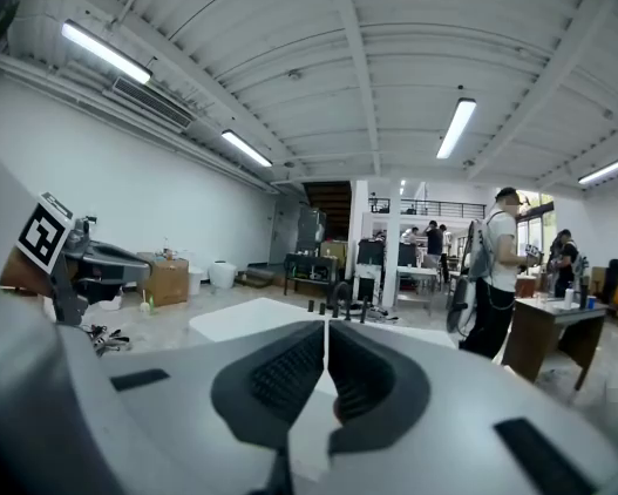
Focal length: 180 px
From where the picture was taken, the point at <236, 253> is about 167.9 in away.
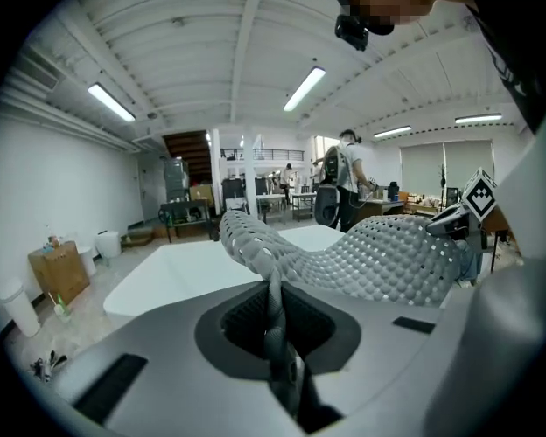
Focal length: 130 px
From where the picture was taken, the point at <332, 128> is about 137.9 in away.
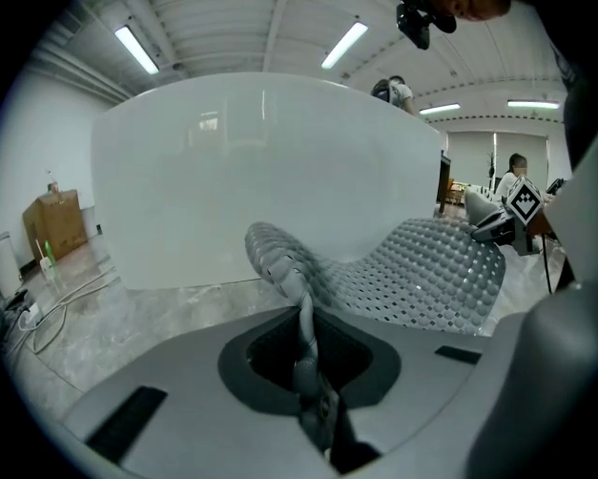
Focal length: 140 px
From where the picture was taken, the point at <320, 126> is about 12.6 in away.
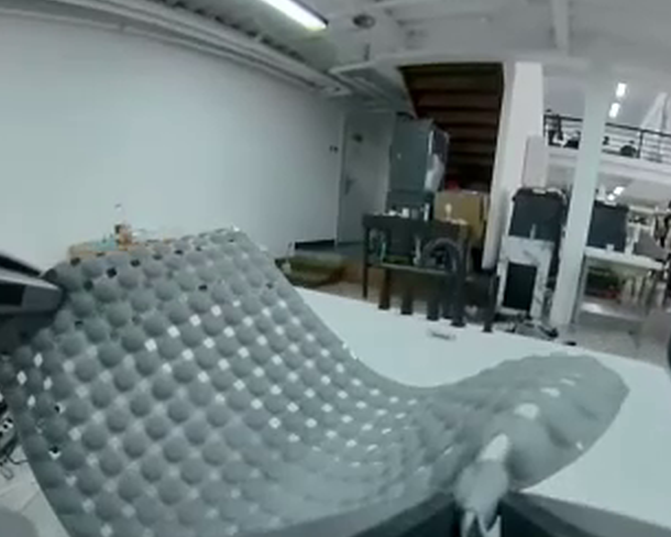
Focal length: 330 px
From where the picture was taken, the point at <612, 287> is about 101.4 in away.
